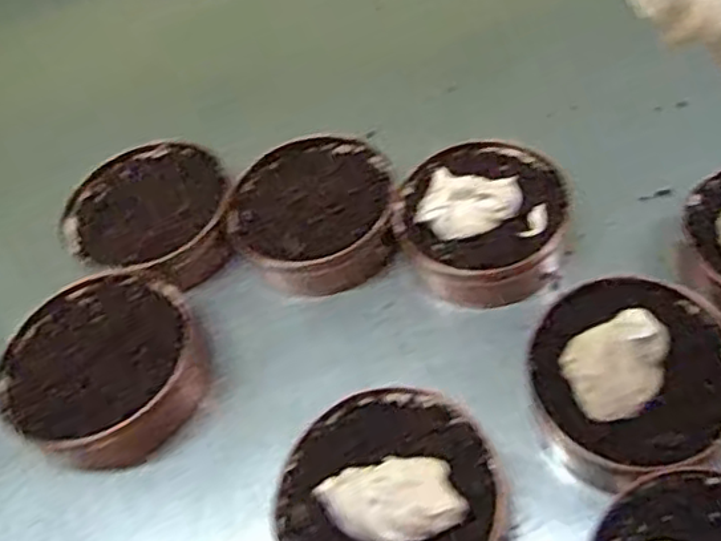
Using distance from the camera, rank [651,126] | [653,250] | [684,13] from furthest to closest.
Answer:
[651,126], [653,250], [684,13]

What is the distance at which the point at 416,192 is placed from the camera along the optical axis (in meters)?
0.68

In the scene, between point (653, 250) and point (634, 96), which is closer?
point (653, 250)

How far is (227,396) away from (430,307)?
0.18 meters

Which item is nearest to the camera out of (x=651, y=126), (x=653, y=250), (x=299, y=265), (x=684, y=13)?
(x=684, y=13)

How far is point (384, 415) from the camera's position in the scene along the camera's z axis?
554mm

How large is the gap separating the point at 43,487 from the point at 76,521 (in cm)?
3.9

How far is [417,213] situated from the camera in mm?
648

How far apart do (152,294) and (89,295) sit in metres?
0.05

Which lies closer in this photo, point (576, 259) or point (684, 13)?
point (684, 13)

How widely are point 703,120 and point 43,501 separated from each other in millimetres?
672

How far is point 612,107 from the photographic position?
2.516 feet

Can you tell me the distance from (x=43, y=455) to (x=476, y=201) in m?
0.39

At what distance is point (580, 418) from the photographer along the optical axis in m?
0.52

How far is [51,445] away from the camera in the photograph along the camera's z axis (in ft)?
2.03

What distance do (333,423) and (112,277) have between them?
26.0 cm

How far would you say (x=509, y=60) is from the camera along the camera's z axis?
78.4cm

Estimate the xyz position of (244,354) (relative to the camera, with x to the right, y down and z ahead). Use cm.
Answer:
(-9.2, 6.7, 66.1)

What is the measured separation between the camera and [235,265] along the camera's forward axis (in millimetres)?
689

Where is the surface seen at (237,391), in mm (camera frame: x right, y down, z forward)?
(-96, 96, 651)

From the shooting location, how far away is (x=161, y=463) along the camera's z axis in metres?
0.62

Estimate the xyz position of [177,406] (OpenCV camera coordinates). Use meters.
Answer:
(-0.141, 0.105, 0.644)

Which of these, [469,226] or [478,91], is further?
[478,91]
